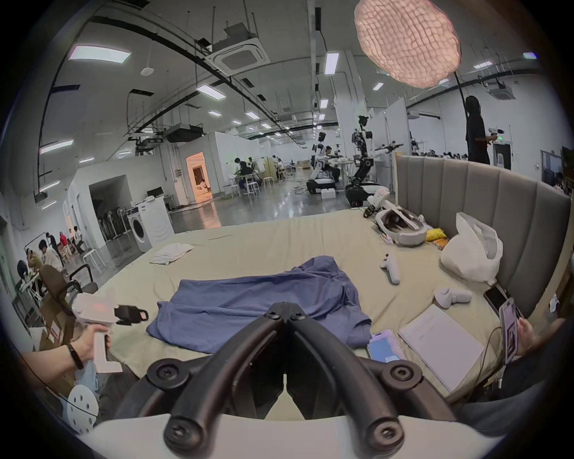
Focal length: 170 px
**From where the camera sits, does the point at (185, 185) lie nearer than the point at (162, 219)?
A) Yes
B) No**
B

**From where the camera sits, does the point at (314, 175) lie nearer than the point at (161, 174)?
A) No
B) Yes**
B

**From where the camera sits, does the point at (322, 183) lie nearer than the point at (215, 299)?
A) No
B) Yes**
A

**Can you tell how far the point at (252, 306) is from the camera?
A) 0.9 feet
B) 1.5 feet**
B

